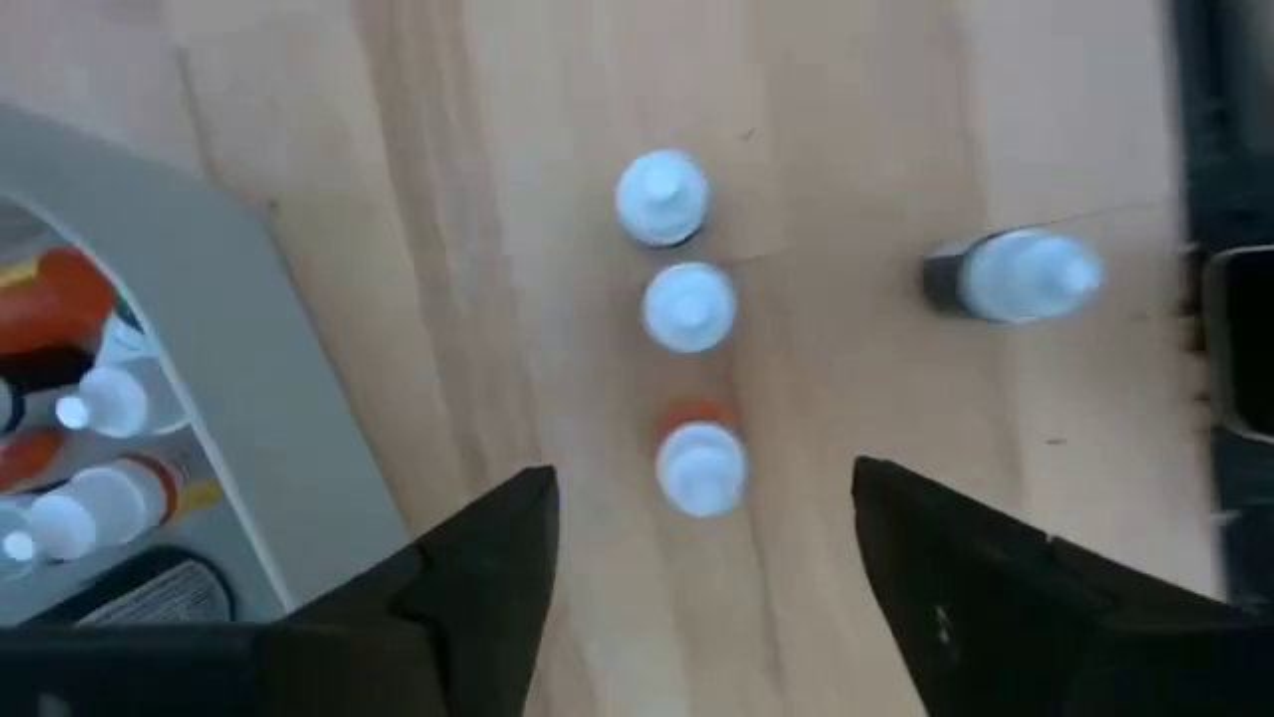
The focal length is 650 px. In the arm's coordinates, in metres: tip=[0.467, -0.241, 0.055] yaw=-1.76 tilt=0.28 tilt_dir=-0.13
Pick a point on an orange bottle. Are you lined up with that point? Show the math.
Orange bottle: pixel (697, 463)
Where the gripper would land: (697, 463)
Gap right in the picture ≈ 0.000 m
Gap up in the picture ≈ 0.000 m
Picture right, in the arm's axes = (cos(yaw), sin(yaw)) = (cos(-1.76), sin(-1.76)) = (-0.188, -0.982)
Picture up, in the arm's axes = (-sin(yaw), cos(yaw)) = (0.982, -0.188)
Move = gap right × picture right + gap up × picture up = 0.000 × (-0.188, -0.982) + 0.000 × (0.982, -0.188) = (0.000, 0.000) m
Target = tip + move = (0.467, -0.241) + (0.000, 0.000) = (0.467, -0.241) m
Length of the move = √(0.000² + 0.000²) = 0.000 m
Lined up (within 0.02 m)? 0.000 < 0.02, so yes
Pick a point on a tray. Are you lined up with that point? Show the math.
Tray: pixel (261, 379)
Where the gripper would land: (697, 463)
Gap right in the picture ≈ -0.089 m
Gap up in the picture ≈ 0.016 m
Picture right, in the arm's axes = (cos(yaw), sin(yaw)) = (cos(-1.76), sin(-1.76)) = (-0.188, -0.982)
Picture up, in the arm's axes = (-sin(yaw), cos(yaw)) = (0.982, -0.188)
Move = gap right × picture right + gap up × picture up = -0.089 × (-0.188, -0.982) + 0.016 × (0.982, -0.188) = (0.032, 0.084) m
Target = tip + move = (0.467, -0.241) + (0.032, 0.084) = (0.499, -0.157) m
Length of the move = √(0.032² + 0.084²) = 0.090 m
Lined up (within 0.02 m)? 0.090 ≥ 0.02, so no
